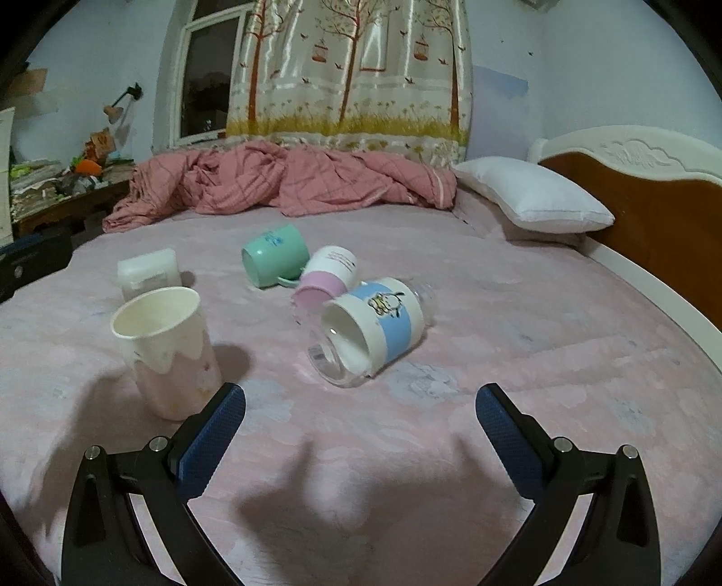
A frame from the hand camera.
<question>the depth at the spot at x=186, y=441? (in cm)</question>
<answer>6.4</answer>
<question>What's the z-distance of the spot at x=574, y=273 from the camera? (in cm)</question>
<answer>55.7</answer>
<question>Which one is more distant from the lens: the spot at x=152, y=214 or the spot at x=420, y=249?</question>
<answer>spot at x=152, y=214</answer>
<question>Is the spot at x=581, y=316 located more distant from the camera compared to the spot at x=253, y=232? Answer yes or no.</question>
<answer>No.</answer>
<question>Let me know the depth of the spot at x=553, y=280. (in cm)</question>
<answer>51.1</answer>
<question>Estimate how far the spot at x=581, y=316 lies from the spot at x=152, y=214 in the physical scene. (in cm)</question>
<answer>136.6</answer>
